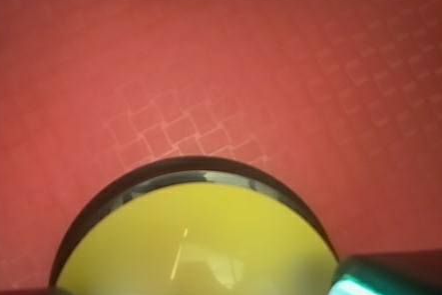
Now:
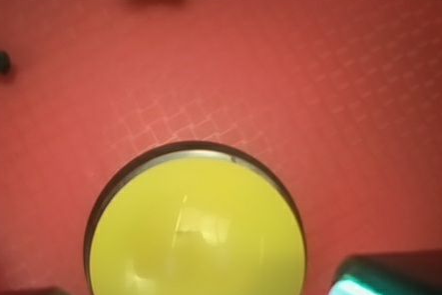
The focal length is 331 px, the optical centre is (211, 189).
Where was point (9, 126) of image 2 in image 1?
out of view
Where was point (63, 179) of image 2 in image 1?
[27, 200]
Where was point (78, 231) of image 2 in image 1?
[44, 268]
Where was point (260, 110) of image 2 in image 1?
[287, 118]
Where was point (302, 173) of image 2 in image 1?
[338, 200]
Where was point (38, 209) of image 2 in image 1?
out of view
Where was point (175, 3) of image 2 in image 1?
out of view
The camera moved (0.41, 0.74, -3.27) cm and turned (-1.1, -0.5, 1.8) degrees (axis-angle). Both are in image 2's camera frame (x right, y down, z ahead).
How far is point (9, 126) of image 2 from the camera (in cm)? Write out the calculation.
In image 1: out of view, so can't triangulate
Estimated depth ≈ 13.5 cm
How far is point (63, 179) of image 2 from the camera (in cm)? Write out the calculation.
In image 1: (27, 200)
Lens distortion: too large to triangulate
Estimated depth ≈ 13.6 cm
